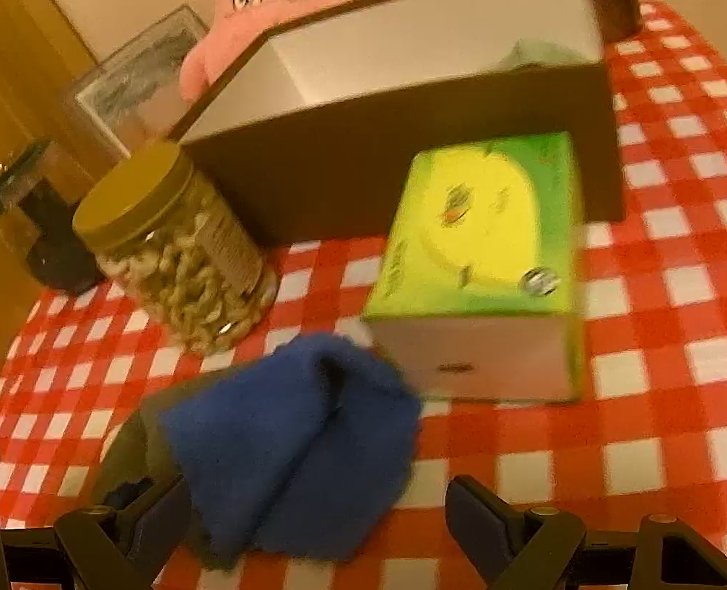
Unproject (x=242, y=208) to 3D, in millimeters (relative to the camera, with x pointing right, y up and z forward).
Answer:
(-97, 71, 430)

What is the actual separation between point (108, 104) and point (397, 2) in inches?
15.02

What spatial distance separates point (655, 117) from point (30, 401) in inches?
24.99

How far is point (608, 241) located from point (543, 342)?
139 millimetres

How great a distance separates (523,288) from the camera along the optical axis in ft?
0.731

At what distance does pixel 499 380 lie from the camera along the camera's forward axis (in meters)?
0.264

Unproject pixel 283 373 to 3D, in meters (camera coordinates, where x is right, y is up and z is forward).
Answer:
(-0.046, -0.045, 0.305)

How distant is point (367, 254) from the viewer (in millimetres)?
406

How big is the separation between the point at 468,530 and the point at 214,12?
0.684 metres

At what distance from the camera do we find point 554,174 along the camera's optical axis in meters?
0.263

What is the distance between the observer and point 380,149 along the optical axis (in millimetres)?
346

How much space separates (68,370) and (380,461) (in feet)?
1.139

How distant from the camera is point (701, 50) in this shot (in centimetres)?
43.8

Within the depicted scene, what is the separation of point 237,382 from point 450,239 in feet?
0.505

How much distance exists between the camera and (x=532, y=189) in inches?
10.24

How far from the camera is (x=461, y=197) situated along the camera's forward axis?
0.900 ft

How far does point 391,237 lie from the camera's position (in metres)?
0.280

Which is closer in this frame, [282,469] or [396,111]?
[282,469]

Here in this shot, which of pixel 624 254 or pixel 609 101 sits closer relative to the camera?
pixel 609 101

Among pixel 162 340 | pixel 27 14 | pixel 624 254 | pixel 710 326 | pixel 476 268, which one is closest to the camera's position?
pixel 476 268

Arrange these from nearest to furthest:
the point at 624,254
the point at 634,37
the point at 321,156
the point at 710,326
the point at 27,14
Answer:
the point at 710,326 → the point at 624,254 → the point at 321,156 → the point at 634,37 → the point at 27,14

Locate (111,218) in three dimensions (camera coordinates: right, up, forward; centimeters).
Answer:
(-15.6, 5.1, 31.2)

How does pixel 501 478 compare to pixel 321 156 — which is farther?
pixel 321 156
